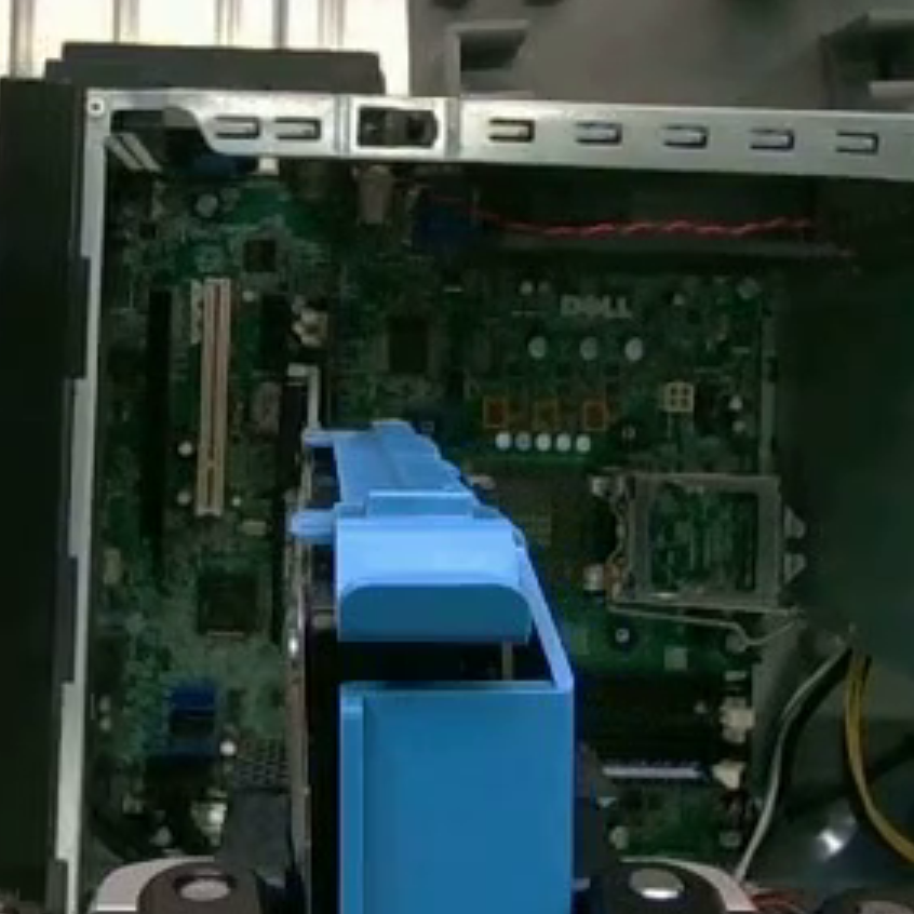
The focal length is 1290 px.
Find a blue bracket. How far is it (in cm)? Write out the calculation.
Position in the image: (455, 769)
Edge pixels: (341, 716), (570, 692)
Span in the image = sqrt((570 - 341)**2 + (716 - 692)**2) = 230 px
Actual span ~ 2.1 cm
Depth = focal length * actual span / span in the image = 1290 * 2.1 / 230 = 11.8 cm
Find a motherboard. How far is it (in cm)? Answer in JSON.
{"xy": [585, 364], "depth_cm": 47.7}
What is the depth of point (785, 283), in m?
0.480
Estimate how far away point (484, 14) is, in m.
0.493
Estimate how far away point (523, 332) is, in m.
0.477
